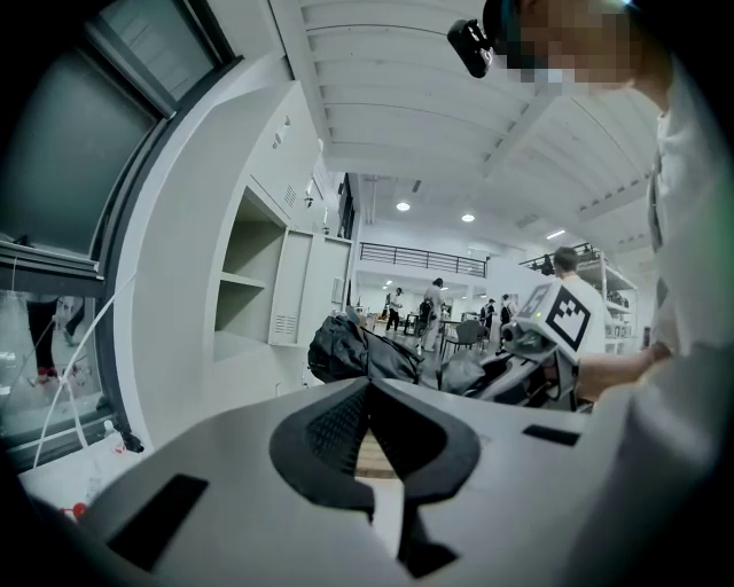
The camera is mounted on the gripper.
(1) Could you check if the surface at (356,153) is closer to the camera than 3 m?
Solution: Yep.
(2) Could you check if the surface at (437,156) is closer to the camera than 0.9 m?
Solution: Nope.
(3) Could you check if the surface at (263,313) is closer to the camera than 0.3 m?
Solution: Nope.
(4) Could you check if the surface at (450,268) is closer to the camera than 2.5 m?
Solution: Nope.
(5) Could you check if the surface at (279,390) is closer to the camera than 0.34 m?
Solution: Nope.
